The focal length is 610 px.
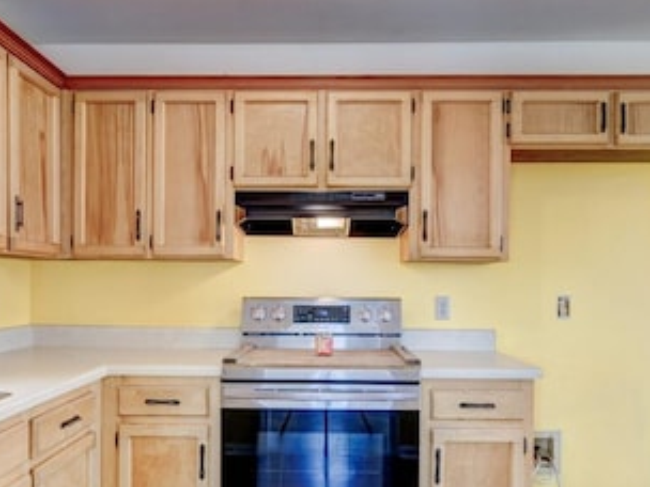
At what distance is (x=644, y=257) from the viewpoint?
3040mm

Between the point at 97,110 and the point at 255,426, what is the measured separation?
159 centimetres

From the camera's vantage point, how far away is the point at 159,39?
3.11 m

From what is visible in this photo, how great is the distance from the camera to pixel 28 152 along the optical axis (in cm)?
249

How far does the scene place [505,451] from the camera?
93.8 inches

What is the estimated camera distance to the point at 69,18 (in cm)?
288

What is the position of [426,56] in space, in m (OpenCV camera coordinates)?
(0.51, -0.92, 3.15)

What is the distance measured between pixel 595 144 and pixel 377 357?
1.35 meters

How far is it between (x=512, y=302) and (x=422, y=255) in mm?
636

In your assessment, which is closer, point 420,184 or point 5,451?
point 5,451

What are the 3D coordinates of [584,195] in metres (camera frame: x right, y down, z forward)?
(1.29, -0.23, 3.07)

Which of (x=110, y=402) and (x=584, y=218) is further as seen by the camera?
(x=584, y=218)

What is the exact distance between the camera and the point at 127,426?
2393 millimetres

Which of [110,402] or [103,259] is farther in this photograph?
[103,259]

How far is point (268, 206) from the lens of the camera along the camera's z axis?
2.76 meters

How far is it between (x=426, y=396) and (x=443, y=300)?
2.44ft

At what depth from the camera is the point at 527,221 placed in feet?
10.1

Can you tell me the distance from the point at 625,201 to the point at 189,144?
2.13m

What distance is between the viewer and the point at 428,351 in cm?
294

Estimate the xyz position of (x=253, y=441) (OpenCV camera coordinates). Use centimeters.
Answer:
(-28, 79, 234)

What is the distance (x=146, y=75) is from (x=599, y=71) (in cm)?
221

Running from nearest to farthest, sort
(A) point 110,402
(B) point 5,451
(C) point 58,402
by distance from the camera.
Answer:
(B) point 5,451 < (C) point 58,402 < (A) point 110,402

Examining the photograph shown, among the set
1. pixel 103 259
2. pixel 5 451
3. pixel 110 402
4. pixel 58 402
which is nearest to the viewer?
pixel 5 451
